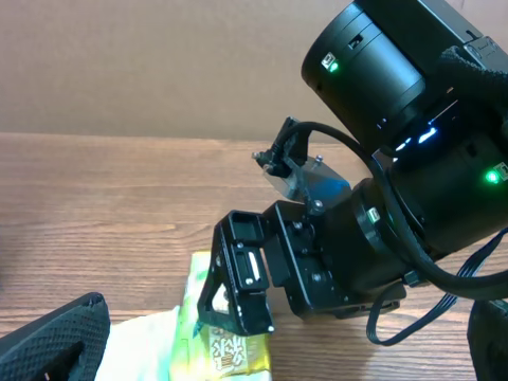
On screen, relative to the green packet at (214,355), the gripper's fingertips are higher.
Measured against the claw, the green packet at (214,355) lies left.
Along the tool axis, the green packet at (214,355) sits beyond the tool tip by 70 millimetres.
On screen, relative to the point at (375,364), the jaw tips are higher.
